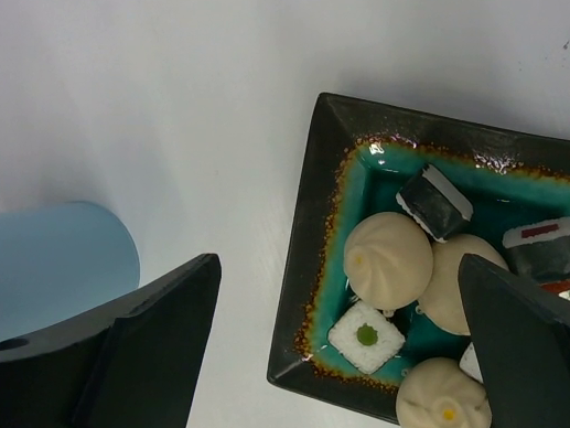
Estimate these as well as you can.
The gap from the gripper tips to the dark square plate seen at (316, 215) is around 0.140 m.
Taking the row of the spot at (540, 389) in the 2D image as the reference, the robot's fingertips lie above it.
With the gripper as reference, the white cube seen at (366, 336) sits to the right.
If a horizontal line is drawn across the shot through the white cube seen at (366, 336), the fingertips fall above it.
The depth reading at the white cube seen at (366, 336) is 0.280 m.
